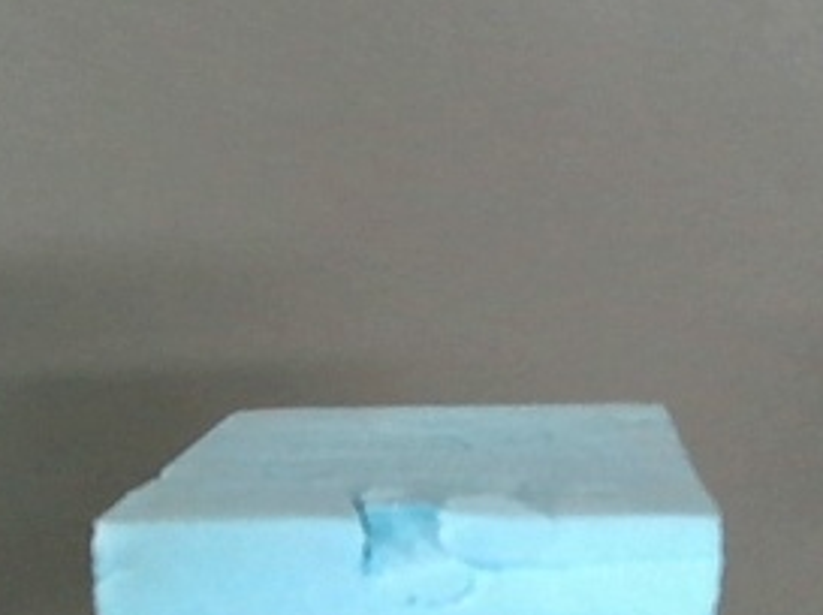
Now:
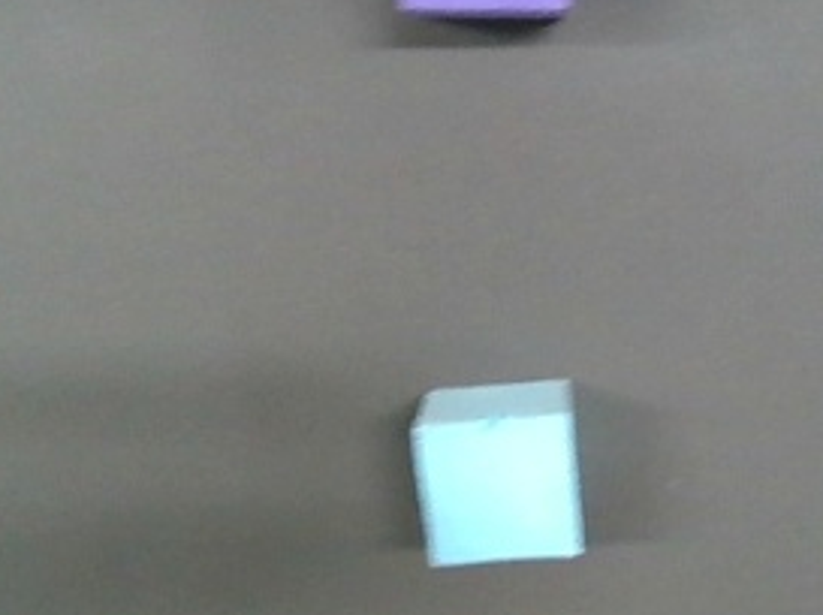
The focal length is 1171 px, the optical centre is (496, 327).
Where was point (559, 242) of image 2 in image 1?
[549, 213]
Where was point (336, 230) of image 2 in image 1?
[228, 210]
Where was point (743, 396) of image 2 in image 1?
[794, 406]
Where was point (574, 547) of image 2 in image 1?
out of view
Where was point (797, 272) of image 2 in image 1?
out of view
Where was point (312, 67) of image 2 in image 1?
out of view
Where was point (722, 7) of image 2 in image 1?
out of view
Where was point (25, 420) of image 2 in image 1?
out of view
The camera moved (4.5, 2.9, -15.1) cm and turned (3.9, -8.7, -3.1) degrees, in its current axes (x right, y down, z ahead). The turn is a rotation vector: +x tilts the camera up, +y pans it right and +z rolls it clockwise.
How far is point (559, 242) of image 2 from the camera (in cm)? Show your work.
Same point in image 1: (549, 213)
Lens distortion: small
Without the rotation = (549, 213) rotated by (-3.9, 8.7, 3.1) degrees = (733, 300)
Shift in x = 733 - 559 = 174 px
Pixels from centre = 733 - 496 = 237 px
Depth = (focal length · move right - pixels from centre · move ahead) / shift = (1171 · 4.5 - 237 · (-15.1)) / 174 = (5269.5 - (-3578.7)) / 174 = 8848.2 / 174 = 50.9 cm
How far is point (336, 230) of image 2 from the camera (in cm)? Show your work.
Same point in image 1: (228, 210)
Lens distortion: small
Without the rotation = (228, 210) rotated by (-3.9, 8.7, 3.1) degrees = (415, 283)
Shift in x = 415 - 336 = 79 px
Pixels from centre = 415 - 496 = -81 px
Depth = (focal length · move right - pixels from centre · move ahead) / shift = (1171 · 4.5 - (-81) · (-15.1)) / 79 = (5269.5 - 1223.1) / 79 = 4046.4 / 79 = 51.2 cm
